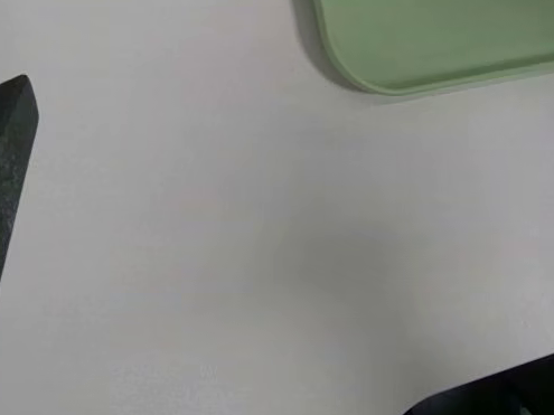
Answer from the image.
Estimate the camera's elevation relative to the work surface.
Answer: About 0.306 m.
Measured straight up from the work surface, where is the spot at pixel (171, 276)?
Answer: About 0.000 m.
